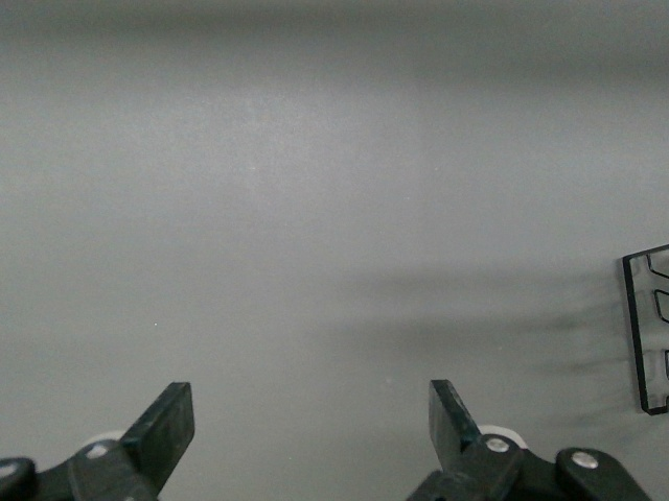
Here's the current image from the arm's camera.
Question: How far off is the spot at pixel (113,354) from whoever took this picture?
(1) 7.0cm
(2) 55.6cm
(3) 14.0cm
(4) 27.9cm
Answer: (2)

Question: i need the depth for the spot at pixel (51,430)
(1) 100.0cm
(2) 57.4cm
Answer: (2)

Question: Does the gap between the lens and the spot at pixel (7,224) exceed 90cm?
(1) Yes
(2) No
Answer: (2)

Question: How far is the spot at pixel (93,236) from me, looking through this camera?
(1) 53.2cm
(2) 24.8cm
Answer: (1)

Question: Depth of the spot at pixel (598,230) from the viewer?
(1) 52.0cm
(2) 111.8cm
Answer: (1)

